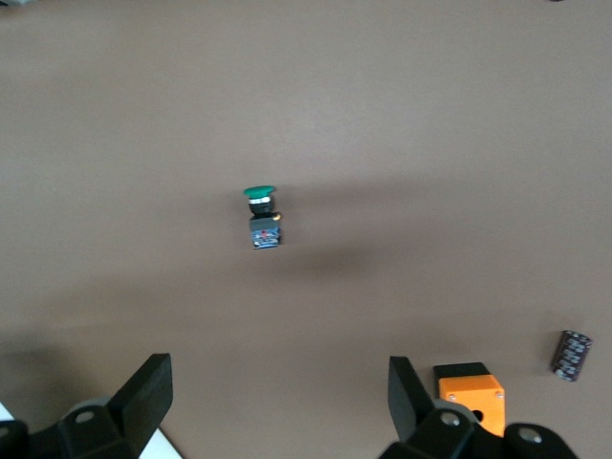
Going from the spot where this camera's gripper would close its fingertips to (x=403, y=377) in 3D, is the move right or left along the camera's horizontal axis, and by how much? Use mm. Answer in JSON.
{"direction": "right", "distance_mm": 44}

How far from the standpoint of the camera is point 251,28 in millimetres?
449

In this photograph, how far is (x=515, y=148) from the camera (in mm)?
462

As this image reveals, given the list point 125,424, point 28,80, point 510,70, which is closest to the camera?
point 125,424

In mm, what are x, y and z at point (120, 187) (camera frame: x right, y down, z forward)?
(-255, -58, 499)

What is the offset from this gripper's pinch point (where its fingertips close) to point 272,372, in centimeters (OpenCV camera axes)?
(-4.3, 14.9, 38.1)

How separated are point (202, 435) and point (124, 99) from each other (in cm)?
50.5

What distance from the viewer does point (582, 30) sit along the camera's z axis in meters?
0.431

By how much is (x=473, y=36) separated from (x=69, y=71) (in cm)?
50.7

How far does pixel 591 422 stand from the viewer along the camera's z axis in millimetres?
536

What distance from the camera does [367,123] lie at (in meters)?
0.465

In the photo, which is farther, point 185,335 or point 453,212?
point 185,335

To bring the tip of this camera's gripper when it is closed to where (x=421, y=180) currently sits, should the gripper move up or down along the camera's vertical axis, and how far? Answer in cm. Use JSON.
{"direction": "up", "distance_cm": 12.5}

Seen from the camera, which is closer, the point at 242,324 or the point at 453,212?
the point at 453,212

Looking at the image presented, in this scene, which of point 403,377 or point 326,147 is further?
point 326,147

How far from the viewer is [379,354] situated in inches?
20.90

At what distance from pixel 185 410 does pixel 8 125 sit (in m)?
0.474

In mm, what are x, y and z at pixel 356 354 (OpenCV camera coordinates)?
(69, 178, 533)

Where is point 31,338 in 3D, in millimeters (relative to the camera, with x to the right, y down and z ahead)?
(-420, 164, 555)

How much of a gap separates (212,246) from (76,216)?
195 mm

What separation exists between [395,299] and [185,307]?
29.7 cm

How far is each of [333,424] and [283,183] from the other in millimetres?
370

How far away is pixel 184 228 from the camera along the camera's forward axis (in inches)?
19.93

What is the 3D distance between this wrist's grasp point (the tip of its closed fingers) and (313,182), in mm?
344

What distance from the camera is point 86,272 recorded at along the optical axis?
527 millimetres

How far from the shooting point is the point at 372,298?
51.4 centimetres

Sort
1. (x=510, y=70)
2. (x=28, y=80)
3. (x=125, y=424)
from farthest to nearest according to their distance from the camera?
(x=28, y=80) → (x=510, y=70) → (x=125, y=424)
